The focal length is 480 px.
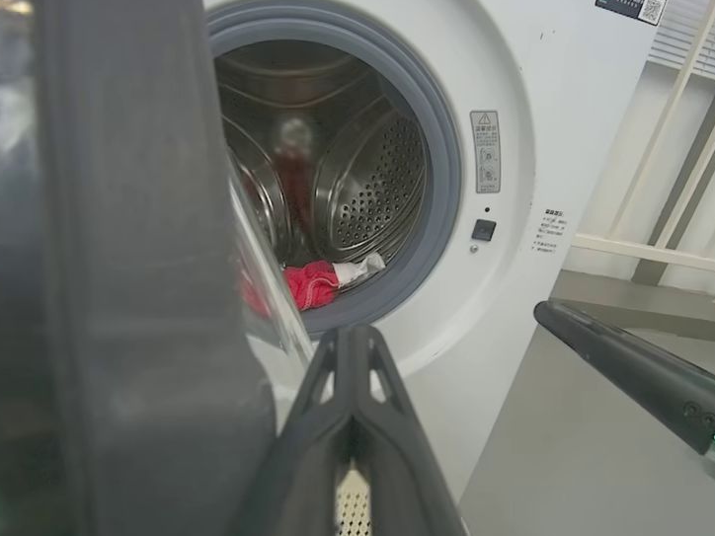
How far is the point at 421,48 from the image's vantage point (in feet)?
1.443

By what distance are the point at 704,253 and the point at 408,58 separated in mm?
1726

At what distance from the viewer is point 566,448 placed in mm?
959

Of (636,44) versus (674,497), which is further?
(674,497)

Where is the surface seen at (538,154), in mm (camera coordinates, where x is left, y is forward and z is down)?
(-177, 472, -109)

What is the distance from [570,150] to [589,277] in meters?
1.428

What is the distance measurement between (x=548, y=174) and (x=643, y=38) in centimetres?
14.0

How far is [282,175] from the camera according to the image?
84.1 centimetres

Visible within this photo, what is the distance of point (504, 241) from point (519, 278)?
0.149 feet

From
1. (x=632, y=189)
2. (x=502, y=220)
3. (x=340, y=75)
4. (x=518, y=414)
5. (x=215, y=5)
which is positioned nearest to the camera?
(x=215, y=5)

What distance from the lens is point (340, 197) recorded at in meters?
0.855

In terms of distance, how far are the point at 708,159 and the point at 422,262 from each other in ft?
5.013

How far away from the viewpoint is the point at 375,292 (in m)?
0.548

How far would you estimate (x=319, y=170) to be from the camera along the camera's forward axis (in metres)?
0.832

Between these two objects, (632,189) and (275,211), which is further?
(632,189)

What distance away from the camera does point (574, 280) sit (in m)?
1.669

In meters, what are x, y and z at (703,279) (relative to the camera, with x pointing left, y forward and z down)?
(-1.291, 1.767, 0.045)

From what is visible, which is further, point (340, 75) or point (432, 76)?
point (340, 75)

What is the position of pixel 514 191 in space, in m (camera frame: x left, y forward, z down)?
(-0.163, 0.503, -0.079)

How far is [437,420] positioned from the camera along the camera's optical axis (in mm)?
601

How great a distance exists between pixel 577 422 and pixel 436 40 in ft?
3.028

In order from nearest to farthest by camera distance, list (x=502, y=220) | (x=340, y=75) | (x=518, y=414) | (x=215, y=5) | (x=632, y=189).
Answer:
1. (x=215, y=5)
2. (x=502, y=220)
3. (x=340, y=75)
4. (x=518, y=414)
5. (x=632, y=189)

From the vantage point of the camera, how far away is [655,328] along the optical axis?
5.167ft
